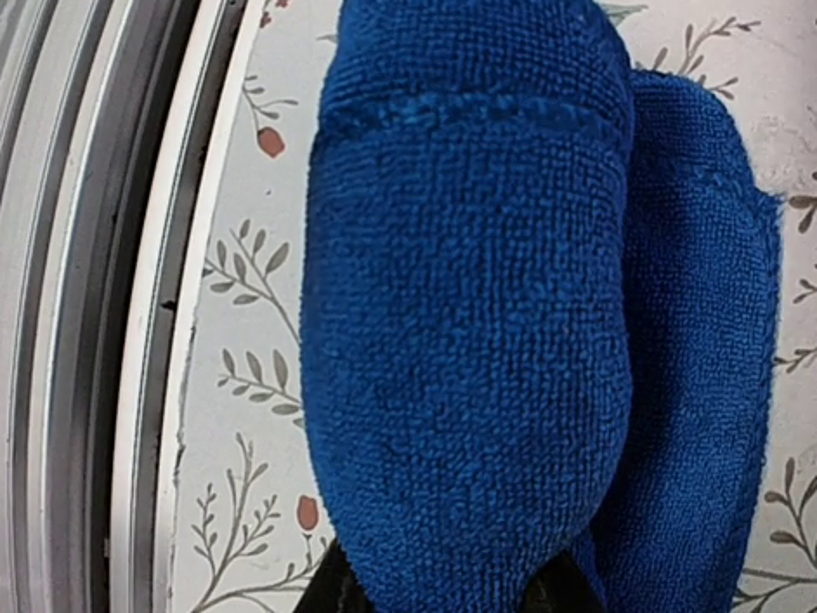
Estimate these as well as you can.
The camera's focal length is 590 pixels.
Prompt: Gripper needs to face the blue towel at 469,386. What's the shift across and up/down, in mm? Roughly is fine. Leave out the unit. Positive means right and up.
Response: (2, 43)

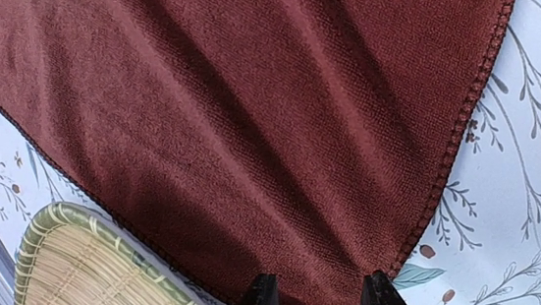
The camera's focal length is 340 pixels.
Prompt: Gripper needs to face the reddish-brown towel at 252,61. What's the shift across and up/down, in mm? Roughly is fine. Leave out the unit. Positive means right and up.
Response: (-26, 49)

